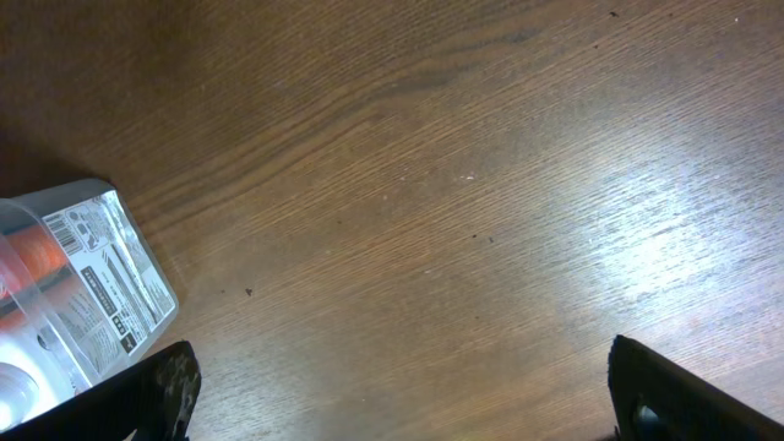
the label at pixel column 93, row 232 lateral side relative to the gripper = left
forward distance from fingertips along the gripper's pointing direction to the container at pixel column 88, row 299 (m) = 0.099
the container at pixel column 88, row 299 left/right from fingers (m; count right as positive) = -0.160
remaining stroke from the jaw tips to the label at pixel column 93, row 232 (m) = 0.134
